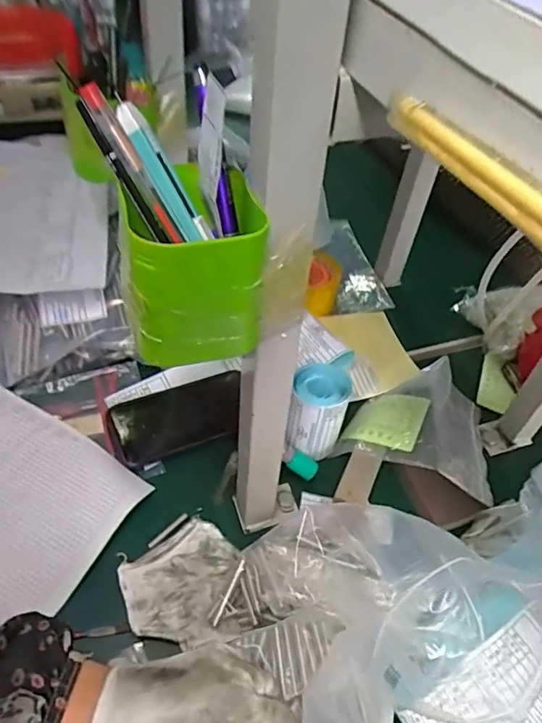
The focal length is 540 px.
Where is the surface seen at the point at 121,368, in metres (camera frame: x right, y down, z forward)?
(-0.179, 0.008, 0.651)

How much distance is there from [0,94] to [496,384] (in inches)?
45.19

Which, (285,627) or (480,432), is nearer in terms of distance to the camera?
(285,627)

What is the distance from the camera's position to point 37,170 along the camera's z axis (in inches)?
30.64

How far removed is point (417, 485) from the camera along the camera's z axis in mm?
550

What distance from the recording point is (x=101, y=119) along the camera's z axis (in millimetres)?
253

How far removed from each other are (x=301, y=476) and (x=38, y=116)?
97.6cm

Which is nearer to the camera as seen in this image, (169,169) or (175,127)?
(169,169)

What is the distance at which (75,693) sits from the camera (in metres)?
0.320

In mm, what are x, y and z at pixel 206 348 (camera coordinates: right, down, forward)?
(-35, -7, 298)

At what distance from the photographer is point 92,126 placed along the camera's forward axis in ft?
0.854

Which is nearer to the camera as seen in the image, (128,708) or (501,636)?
(128,708)

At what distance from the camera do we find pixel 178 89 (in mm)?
496

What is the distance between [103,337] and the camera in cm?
61.9

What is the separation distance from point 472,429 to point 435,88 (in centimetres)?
50.2

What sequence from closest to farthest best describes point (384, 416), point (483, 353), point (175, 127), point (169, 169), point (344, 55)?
point (344, 55) < point (169, 169) < point (175, 127) < point (384, 416) < point (483, 353)

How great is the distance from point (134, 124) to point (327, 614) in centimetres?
36.5

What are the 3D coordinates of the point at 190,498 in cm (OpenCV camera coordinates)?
(-8.2, 13.9, 55.5)

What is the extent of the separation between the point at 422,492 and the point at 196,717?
1.047 ft

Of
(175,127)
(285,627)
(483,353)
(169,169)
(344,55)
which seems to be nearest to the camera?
(344,55)

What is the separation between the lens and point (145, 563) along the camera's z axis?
506mm

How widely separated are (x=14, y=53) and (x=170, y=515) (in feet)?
3.469

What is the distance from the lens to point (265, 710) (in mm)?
324
